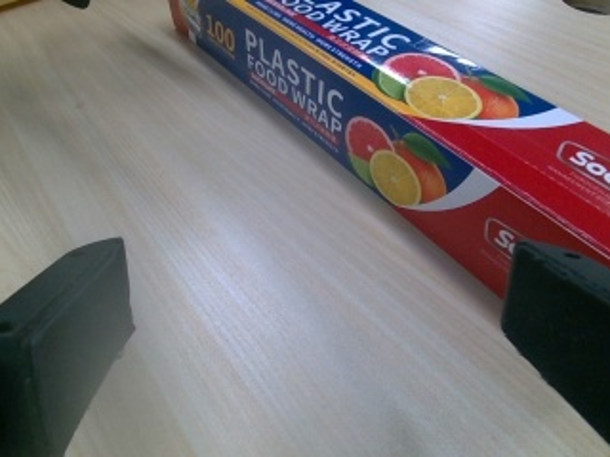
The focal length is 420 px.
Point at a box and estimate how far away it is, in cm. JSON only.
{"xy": [496, 170], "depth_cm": 14.8}
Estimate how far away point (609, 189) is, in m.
0.138
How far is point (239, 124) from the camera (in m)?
0.251
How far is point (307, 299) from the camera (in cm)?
17.5
